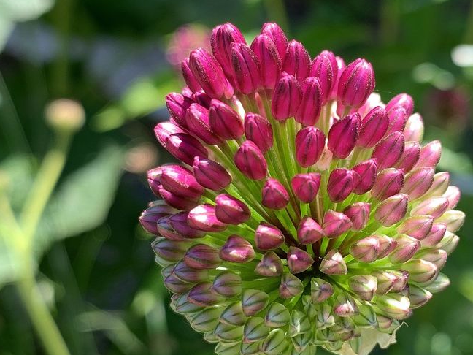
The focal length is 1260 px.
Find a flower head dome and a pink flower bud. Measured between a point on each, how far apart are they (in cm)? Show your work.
Flower head dome: at (295, 201), depth ≈ 13.0 cm
Pink flower bud: at (266, 61), depth ≈ 12.8 cm
Difference in the image plane ≈ 1.4 cm
Depth difference = 13.0 - 12.8 = 0.2 cm
Straight-line distance = √(difference in the image plane² + depth difference²) = √(1.4² + 0.2²) = 1.4 cm
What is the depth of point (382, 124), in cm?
13.0
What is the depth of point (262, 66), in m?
0.128
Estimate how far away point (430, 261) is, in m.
0.134
